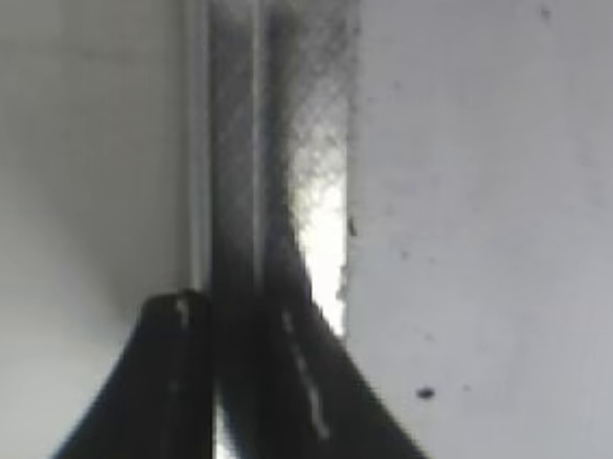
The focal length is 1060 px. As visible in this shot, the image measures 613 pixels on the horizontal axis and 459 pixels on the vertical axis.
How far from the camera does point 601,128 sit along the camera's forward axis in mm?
127

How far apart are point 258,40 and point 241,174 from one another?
1.5cm

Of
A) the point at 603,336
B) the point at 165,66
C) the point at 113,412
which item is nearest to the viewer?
the point at 113,412

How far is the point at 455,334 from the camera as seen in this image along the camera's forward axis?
0.135m

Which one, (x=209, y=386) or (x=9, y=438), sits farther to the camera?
(x=9, y=438)

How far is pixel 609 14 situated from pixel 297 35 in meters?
0.035

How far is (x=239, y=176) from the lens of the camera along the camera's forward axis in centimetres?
11.7

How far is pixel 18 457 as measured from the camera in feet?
0.431

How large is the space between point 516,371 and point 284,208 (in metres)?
0.039

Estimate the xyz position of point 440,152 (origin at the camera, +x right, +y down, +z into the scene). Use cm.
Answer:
(1.5, -0.9, 12.5)

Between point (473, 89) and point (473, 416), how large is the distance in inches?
1.71

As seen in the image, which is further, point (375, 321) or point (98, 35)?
point (375, 321)

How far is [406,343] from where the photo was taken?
0.442ft

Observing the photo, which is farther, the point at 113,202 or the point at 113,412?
the point at 113,202

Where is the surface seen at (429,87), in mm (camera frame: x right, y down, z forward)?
(14, -16, 121)

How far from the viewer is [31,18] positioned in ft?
0.356

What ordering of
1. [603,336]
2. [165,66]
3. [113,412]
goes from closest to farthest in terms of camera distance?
[113,412] → [165,66] → [603,336]

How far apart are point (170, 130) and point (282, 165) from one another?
0.043 ft

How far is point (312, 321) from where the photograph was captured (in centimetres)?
11.6

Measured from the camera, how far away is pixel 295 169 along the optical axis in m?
0.119

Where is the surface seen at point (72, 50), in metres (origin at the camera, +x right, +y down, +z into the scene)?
(-0.025, -0.019, 0.111)

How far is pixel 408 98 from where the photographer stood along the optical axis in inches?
4.78
